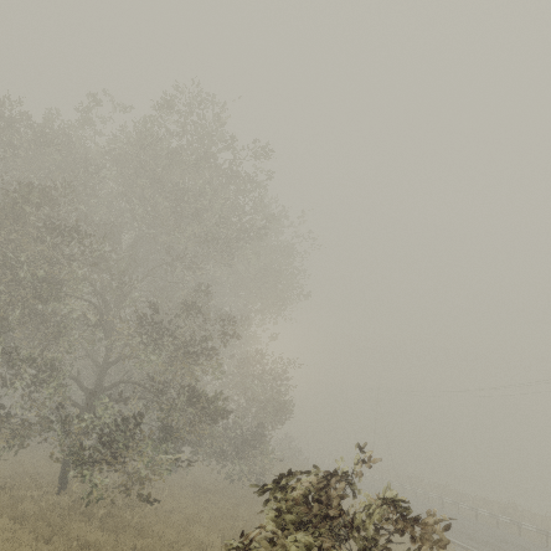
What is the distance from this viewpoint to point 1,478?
15315mm

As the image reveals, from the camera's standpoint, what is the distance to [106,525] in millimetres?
12693

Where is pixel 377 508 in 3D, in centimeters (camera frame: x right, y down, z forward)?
(164, 376, 645)

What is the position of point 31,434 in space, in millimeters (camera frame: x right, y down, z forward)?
(-8881, 5773, 13973)

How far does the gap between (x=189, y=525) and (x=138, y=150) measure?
14.6 metres

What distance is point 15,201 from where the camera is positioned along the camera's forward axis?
11.8m

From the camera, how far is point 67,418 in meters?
12.5

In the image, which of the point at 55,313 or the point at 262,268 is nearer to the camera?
the point at 55,313

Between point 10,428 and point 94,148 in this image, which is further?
point 94,148

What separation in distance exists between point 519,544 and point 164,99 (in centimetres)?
2841

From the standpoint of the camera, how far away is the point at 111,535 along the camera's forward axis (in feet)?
36.3

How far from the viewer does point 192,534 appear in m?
12.3

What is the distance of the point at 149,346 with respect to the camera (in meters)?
14.3

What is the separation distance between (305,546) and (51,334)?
39.8 feet

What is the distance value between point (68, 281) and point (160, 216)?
14.4 feet

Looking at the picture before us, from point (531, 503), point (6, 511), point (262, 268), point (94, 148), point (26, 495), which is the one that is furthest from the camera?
point (531, 503)

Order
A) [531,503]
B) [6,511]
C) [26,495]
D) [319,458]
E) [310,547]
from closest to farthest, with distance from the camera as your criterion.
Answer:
[310,547] → [6,511] → [26,495] → [319,458] → [531,503]

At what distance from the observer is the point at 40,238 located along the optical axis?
12.2 meters

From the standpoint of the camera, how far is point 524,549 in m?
20.6

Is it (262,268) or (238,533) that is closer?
(238,533)

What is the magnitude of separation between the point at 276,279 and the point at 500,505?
2416 cm
